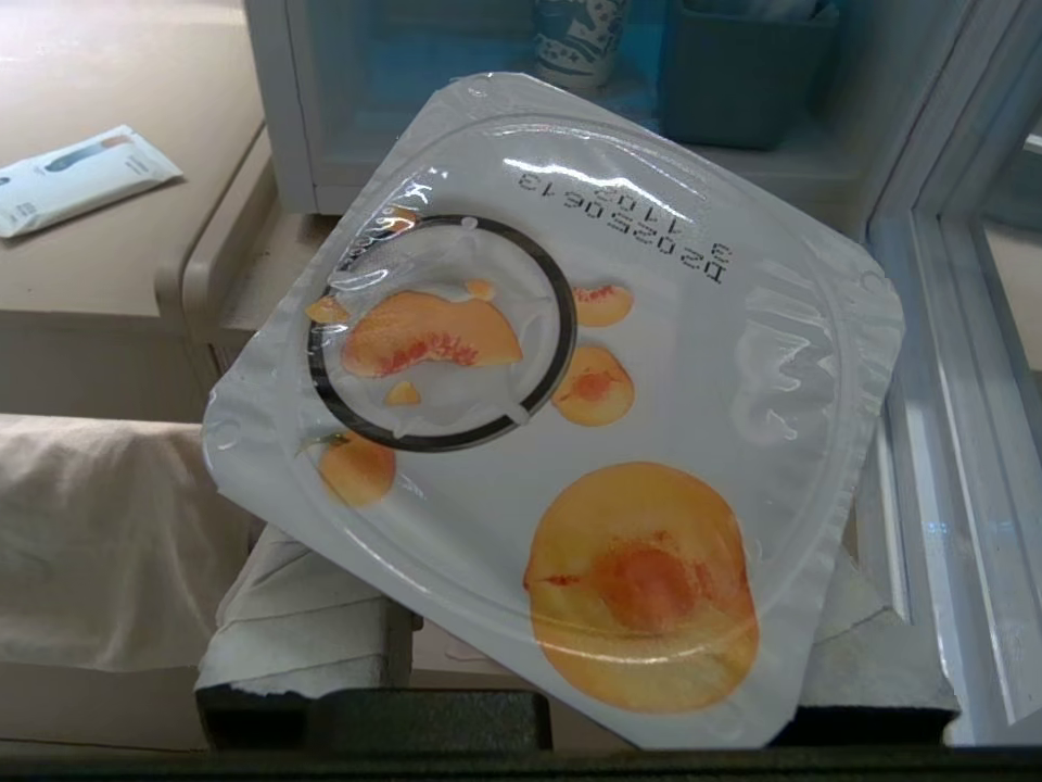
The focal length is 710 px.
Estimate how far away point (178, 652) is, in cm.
76.4
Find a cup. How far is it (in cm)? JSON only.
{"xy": [561, 41], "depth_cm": 45.3}
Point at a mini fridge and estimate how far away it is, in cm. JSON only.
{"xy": [986, 535], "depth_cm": 22.1}
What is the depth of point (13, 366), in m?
0.432
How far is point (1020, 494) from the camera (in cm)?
22.8
